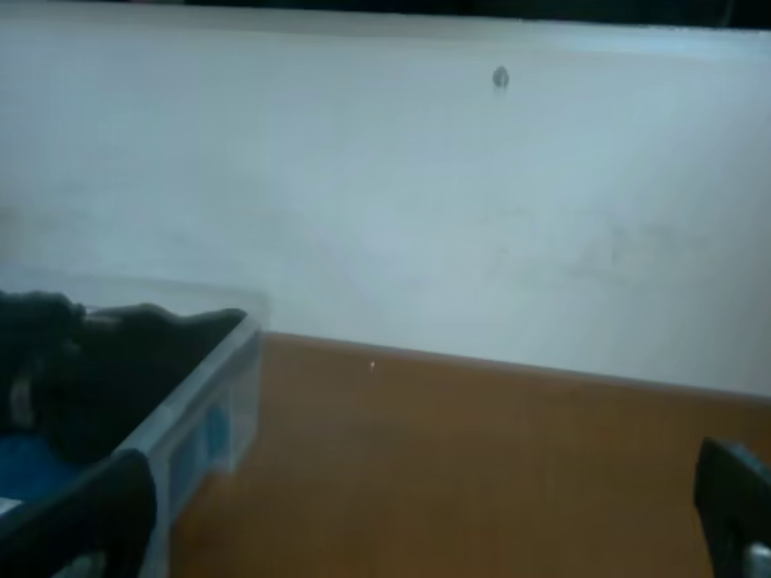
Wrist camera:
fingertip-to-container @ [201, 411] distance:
298mm
